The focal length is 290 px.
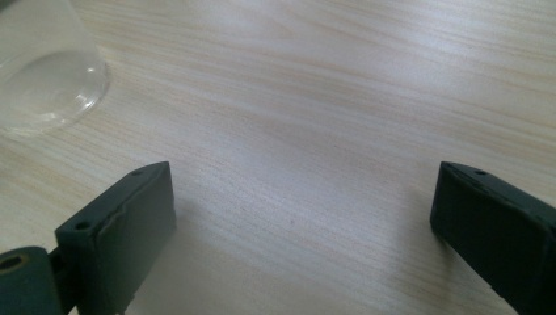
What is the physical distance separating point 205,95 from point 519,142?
14.7cm

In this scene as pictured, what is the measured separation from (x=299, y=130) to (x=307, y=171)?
2.1 cm

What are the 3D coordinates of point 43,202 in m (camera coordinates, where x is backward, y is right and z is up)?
(-0.119, -0.098, -0.019)

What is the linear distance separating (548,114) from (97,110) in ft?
0.707

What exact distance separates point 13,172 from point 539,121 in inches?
9.43

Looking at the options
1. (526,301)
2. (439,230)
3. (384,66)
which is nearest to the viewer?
(526,301)

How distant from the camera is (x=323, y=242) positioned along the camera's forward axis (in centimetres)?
10.9

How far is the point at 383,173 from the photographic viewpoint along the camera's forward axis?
12.1 centimetres

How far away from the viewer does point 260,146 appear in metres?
0.128

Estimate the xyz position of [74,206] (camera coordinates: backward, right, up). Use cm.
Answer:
(-11.8, -8.5, -2.1)

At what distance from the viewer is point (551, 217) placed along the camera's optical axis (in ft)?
0.198

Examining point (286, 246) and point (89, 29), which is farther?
point (89, 29)

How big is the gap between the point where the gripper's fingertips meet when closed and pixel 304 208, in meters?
0.014

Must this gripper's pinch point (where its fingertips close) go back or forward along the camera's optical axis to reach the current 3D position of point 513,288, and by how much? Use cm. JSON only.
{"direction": "back", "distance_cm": 4.6}

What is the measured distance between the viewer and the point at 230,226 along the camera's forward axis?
0.368ft

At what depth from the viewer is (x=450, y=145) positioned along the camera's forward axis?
0.415ft

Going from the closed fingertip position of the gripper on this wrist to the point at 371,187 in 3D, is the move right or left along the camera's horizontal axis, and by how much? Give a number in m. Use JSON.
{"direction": "right", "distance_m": 0.030}

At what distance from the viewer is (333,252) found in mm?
107

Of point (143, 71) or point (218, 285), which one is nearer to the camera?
point (218, 285)

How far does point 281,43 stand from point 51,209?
13.3cm

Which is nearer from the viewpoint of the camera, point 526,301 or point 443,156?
point 526,301

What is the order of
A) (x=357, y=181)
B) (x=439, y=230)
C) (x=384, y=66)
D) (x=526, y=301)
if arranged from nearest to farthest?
(x=526, y=301)
(x=439, y=230)
(x=357, y=181)
(x=384, y=66)

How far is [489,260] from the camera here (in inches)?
2.82

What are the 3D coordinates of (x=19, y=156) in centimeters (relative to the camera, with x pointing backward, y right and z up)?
(-12.9, -11.8, 0.0)

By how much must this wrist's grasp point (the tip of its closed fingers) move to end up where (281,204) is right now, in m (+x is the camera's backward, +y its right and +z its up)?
(-0.004, -0.007, -0.012)

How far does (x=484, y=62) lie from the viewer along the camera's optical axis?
5.80 inches

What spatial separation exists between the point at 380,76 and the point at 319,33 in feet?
0.142
